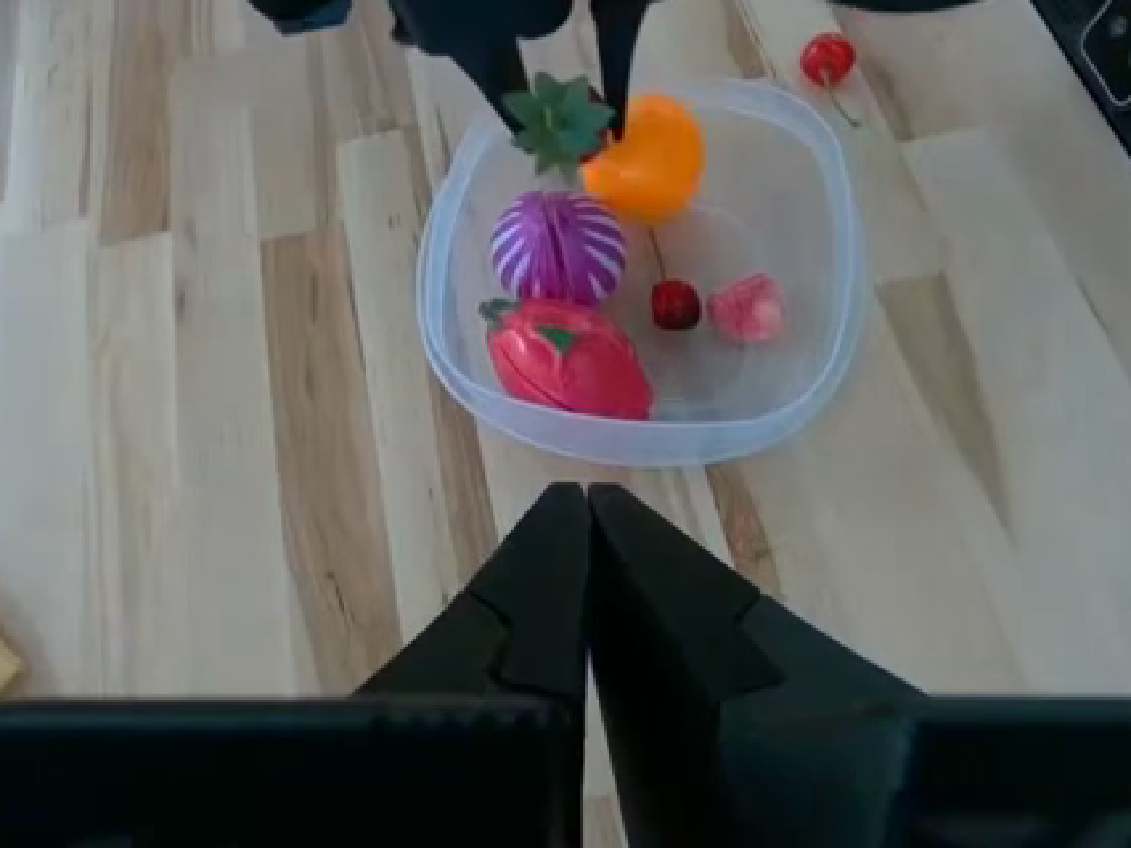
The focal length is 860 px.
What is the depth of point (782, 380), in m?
0.359
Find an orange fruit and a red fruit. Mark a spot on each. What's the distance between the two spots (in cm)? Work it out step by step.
Orange fruit: pixel (639, 173), depth ≈ 36.2 cm
Red fruit: pixel (562, 359), depth ≈ 33.1 cm
Offset in the image plane ≈ 8.6 cm
Depth offset = 36.2 - 33.1 = 3.1 cm
Straight-line distance = √(offset in the image plane² + depth offset²) = √(8.6² + 3.1²) = 9.1 cm
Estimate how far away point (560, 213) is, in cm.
35.5
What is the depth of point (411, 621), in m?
0.336
